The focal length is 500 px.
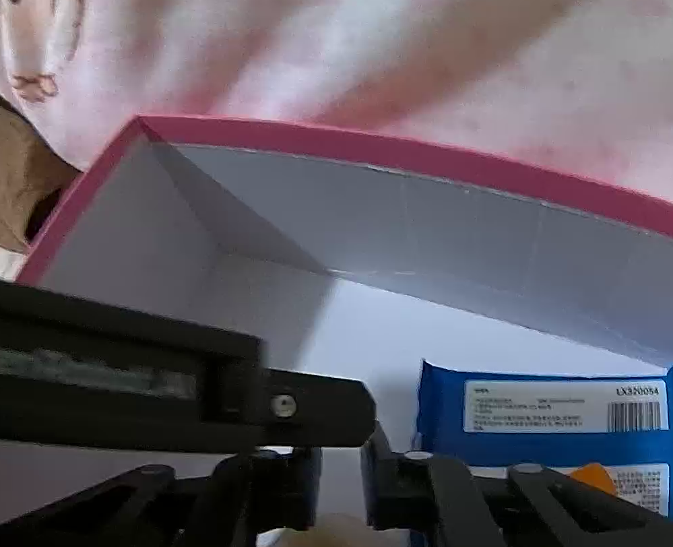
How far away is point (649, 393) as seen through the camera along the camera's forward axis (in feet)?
0.59

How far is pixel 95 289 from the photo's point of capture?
0.20 meters

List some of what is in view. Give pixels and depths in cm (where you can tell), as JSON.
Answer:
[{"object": "blue packet", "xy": [561, 414], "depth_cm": 18.7}, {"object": "beige bottle", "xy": [333, 541]}]

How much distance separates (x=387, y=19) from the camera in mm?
160

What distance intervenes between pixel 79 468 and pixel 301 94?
184 millimetres

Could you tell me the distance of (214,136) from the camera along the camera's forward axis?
0.19 metres

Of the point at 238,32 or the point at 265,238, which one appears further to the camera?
the point at 265,238

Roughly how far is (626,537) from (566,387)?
0.482 feet

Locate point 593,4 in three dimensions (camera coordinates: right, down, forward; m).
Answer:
(0.083, -0.090, 0.133)

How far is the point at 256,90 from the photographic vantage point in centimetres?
19.6

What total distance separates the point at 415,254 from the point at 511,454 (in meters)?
0.09

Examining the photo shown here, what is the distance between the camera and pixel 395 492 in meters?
0.09

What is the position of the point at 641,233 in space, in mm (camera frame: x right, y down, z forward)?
(99, -15, 143)

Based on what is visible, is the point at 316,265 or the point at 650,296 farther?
the point at 316,265

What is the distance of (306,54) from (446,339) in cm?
13.8

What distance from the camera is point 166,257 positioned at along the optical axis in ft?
0.78

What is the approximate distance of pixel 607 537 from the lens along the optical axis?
0.06 meters
